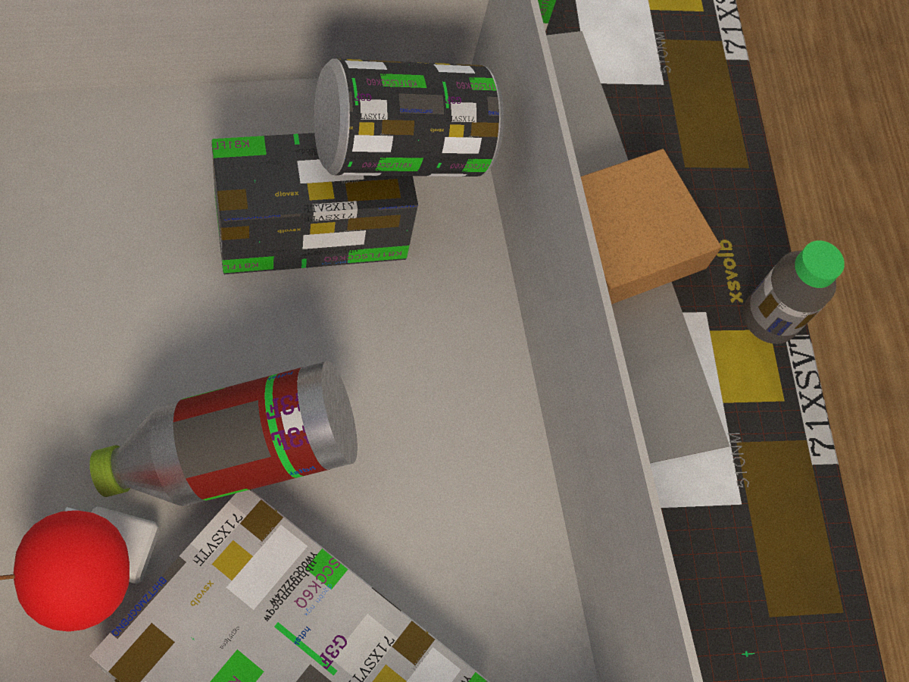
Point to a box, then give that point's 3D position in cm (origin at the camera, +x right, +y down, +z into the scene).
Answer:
(304,208), at (-9.9, -8.7, 79.2)

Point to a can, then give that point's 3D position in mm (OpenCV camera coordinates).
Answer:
(407, 118), at (-30, -140, 757)

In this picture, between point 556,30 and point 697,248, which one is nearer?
point 697,248

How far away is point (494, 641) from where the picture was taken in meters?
0.770

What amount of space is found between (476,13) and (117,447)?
405mm

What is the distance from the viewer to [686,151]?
95.6 cm

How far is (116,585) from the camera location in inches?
26.96

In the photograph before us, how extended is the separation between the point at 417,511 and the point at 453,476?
35 mm

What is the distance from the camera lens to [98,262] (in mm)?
836

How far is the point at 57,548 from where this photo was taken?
0.671 metres

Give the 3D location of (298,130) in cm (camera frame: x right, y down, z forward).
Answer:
(-11.7, -15.8, 90.4)

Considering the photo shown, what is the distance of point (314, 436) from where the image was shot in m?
0.699

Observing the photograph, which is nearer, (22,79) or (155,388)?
(155,388)

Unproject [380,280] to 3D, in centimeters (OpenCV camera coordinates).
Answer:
(-5.3, -4.3, 86.3)

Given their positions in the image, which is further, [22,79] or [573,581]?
[22,79]

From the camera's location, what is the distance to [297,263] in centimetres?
84.7

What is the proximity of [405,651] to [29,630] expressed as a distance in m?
0.229

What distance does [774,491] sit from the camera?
84.7cm

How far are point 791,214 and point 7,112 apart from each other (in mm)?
1294
